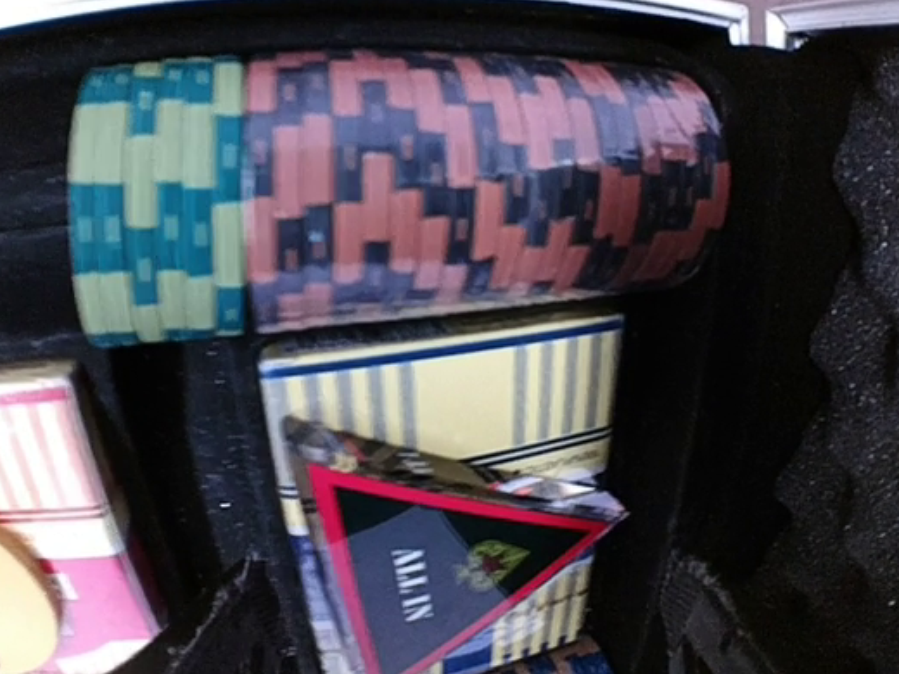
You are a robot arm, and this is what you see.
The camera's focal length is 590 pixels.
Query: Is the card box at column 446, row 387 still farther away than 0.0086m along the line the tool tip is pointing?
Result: Yes.
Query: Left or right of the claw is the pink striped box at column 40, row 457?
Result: My answer: left.
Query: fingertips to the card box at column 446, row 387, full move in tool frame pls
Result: It's 0.004m to the left, 0.031m up and 0.019m forward in the gripper's frame.
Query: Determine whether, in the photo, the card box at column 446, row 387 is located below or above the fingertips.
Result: The card box at column 446, row 387 appears above the fingertips in the photo.
